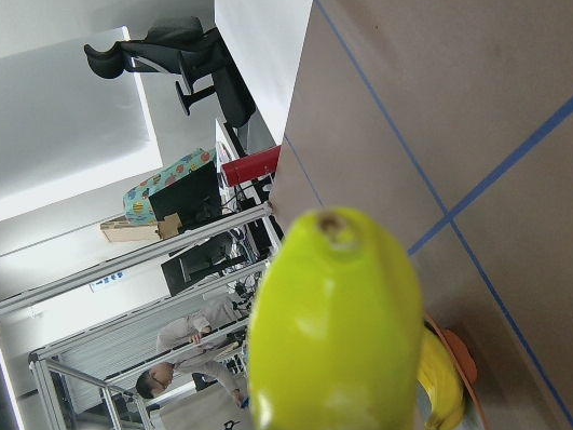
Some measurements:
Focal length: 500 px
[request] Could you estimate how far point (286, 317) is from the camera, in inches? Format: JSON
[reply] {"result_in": 4.0}
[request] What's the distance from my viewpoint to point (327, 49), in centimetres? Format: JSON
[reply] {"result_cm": 79.3}
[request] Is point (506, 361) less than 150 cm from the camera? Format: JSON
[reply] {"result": true}
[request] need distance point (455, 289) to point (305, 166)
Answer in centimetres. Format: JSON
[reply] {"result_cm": 48.8}
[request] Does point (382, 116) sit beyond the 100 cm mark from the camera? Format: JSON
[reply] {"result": false}
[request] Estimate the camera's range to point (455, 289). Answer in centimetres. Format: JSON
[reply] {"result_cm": 69.6}
